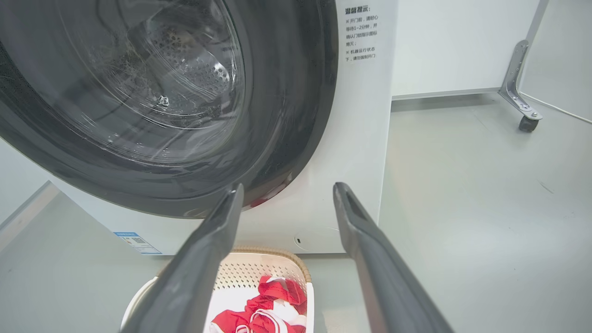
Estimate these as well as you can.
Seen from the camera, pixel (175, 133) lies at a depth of 35 cm.
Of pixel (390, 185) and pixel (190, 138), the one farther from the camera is pixel (390, 185).
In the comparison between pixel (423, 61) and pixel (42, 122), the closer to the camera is pixel (42, 122).
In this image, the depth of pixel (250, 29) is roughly 23 cm.
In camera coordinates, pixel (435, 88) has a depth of 84 cm.
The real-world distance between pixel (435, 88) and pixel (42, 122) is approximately 107 cm.
